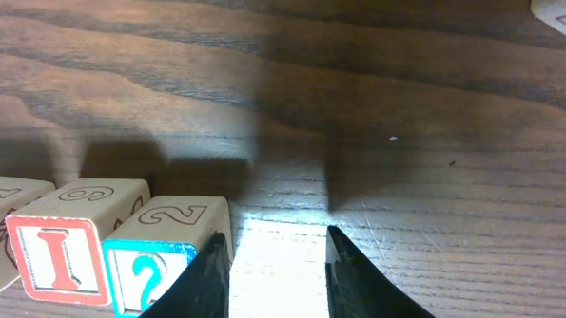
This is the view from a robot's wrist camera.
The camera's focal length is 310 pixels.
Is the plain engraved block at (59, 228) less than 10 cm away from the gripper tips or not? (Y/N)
Y

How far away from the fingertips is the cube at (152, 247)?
3.4 cm

